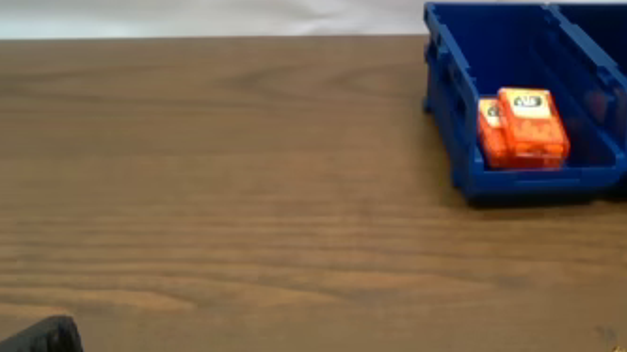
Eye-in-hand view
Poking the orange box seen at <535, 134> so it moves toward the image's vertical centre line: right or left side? right
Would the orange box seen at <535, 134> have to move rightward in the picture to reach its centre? no
